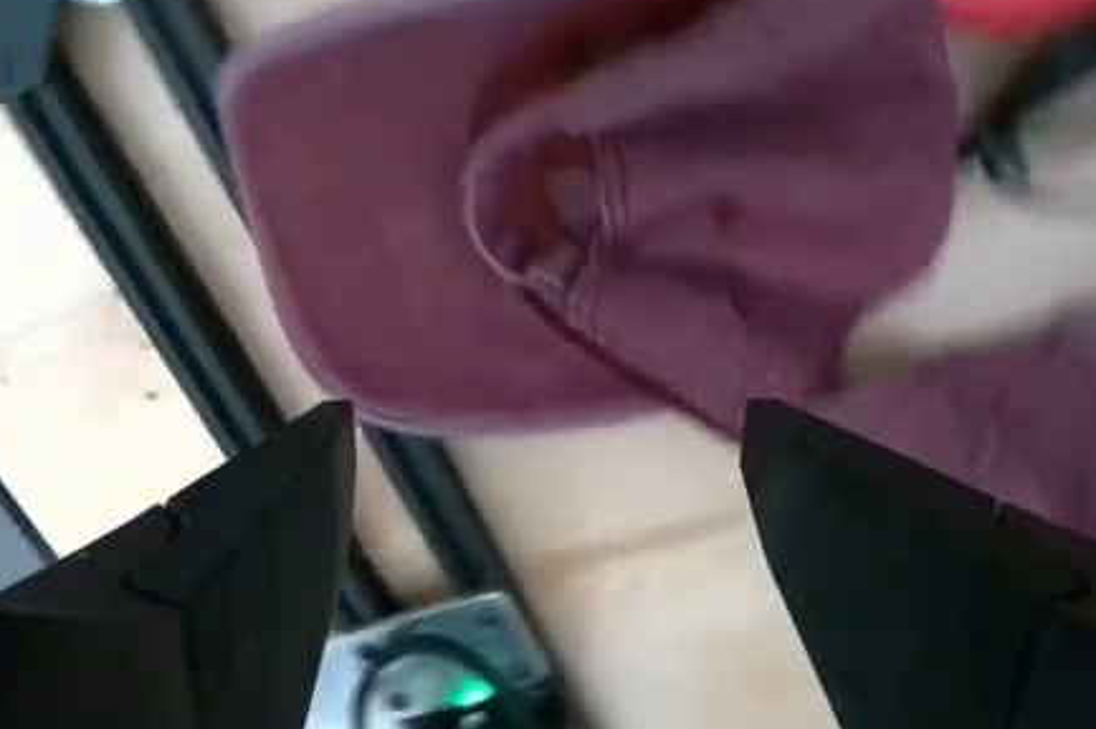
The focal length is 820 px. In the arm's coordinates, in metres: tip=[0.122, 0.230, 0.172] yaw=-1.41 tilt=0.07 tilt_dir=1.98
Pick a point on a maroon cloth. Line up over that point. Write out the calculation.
Maroon cloth: pixel (596, 158)
Going straight down, the gripper lands at: (537, 168)
Gap right in the image ≈ 0.019 m
Gap up in the image ≈ 0.002 m
Image right, in the arm's axes = (cos(yaw), sin(yaw)) = (cos(-1.41), sin(-1.41)) = (0.160, -0.987)
Image up, in the arm's axes = (-sin(yaw), cos(yaw)) = (0.987, 0.160)
Move = gap right × image right + gap up × image up = 0.019 × (0.160, -0.987) + 0.002 × (0.987, 0.160) = (0.005, -0.018) m
Goal = tip + move = (0.122, 0.230) + (0.005, -0.018) = (0.127, 0.212) m
Distance to move = √(0.005² + (-0.018)²) = 0.019 m
Lined up already (within 0.02 m)? 0.019 < 0.02, so yes
